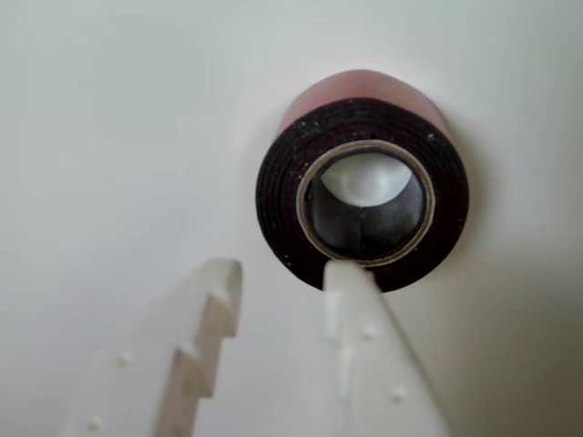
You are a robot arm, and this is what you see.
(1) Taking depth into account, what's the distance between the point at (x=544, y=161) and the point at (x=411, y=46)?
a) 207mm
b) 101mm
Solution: b
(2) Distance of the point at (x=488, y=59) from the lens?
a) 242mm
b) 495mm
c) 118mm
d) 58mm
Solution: c
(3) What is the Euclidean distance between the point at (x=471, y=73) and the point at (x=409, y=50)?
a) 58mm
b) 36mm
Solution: b
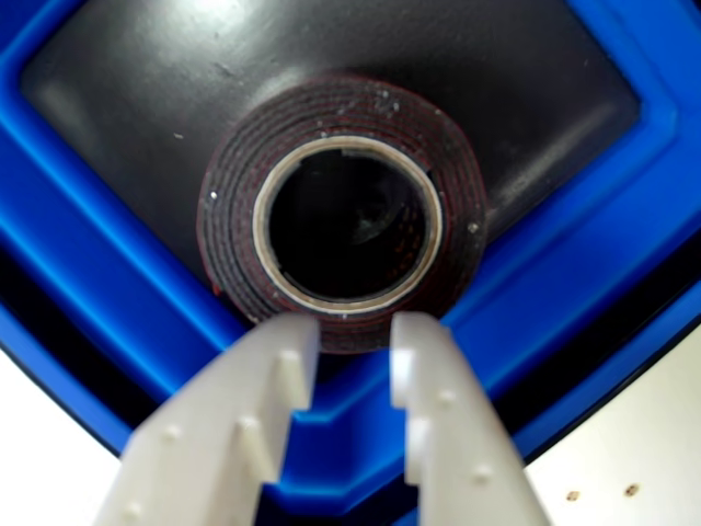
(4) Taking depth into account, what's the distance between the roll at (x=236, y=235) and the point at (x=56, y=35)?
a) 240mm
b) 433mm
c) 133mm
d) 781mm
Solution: c
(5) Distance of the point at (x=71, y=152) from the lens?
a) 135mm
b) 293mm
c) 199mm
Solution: a
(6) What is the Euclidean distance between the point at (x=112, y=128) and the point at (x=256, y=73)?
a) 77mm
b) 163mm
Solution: a
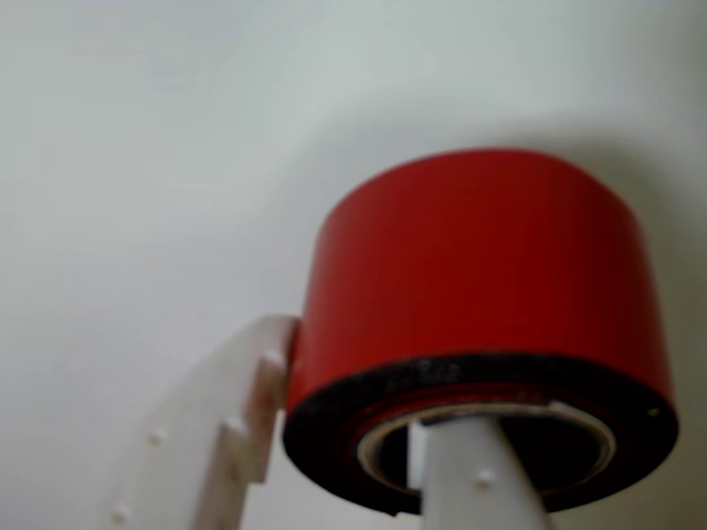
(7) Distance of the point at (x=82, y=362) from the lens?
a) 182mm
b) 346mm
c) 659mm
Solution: a
